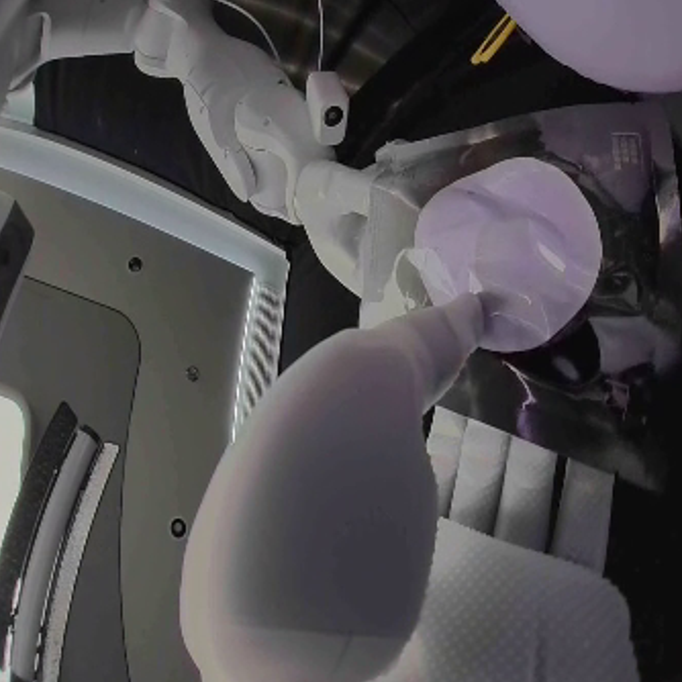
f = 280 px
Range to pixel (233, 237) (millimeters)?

1574mm

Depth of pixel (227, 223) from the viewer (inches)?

62.0in

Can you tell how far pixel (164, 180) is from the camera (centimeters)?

137.6cm

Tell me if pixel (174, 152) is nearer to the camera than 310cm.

yes

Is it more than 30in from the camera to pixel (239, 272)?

yes

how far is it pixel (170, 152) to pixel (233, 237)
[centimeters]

54.2cm

